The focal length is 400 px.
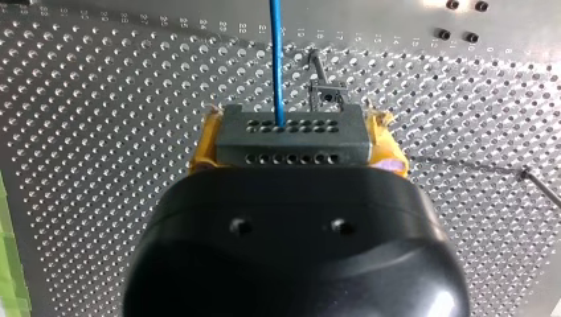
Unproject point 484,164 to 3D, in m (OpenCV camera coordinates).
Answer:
(0.251, 0.002, 0.487)

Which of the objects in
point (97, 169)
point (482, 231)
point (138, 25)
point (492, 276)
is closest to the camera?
point (138, 25)

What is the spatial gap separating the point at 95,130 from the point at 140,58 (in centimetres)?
10.7

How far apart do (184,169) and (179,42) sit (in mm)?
155

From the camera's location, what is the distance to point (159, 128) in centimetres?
46.4

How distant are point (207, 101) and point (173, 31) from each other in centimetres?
8.1

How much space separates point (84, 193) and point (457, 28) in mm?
477

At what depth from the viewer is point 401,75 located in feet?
1.420

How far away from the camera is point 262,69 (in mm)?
430

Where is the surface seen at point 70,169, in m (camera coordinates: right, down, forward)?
(-0.257, 0.009, 0.491)

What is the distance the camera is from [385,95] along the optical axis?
44.4cm

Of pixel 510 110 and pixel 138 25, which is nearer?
pixel 138 25

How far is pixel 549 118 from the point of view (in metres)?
0.457

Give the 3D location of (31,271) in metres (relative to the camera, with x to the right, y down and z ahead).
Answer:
(-0.359, 0.158, 0.575)

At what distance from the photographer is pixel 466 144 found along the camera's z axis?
0.474 m

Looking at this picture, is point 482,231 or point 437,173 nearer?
point 437,173

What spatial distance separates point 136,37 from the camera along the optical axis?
413 millimetres

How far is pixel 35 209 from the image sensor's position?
521mm

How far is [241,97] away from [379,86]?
0.503 ft

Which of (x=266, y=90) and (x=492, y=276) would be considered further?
(x=492, y=276)

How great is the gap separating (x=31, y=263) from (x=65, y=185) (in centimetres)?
15.7

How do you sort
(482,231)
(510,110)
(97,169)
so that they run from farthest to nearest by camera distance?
(482,231) → (97,169) → (510,110)

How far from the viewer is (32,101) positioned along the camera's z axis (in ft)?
1.465
